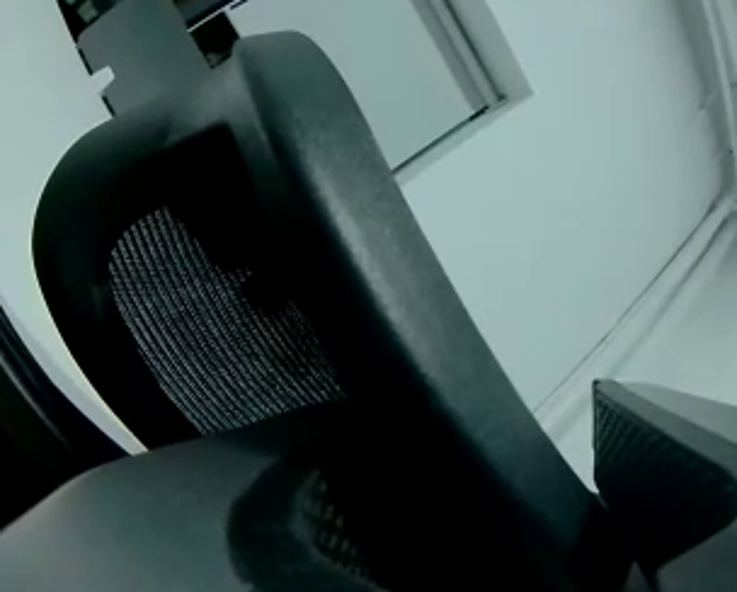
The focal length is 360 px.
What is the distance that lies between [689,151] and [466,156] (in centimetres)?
121.6

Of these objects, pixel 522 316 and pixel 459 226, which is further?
pixel 522 316

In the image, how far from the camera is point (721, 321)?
4.013ft

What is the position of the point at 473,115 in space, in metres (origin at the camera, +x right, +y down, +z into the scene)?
(0.329, -0.615, 1.126)

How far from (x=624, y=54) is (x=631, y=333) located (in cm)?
122.2

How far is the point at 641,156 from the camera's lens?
1.122 m

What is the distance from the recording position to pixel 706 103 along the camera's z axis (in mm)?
1074

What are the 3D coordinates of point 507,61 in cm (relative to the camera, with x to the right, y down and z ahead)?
(39.2, -73.2, 94.4)

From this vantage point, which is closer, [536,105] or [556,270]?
[536,105]

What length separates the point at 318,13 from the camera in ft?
3.136

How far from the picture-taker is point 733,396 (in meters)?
1.030

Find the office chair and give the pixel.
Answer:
(313,285)

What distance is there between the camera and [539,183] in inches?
42.45

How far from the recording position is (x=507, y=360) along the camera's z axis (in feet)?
4.235

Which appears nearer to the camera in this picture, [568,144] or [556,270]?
[568,144]

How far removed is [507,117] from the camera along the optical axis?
0.983 meters

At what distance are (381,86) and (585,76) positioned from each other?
0.721 meters

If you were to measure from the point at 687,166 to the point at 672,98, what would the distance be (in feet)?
1.165
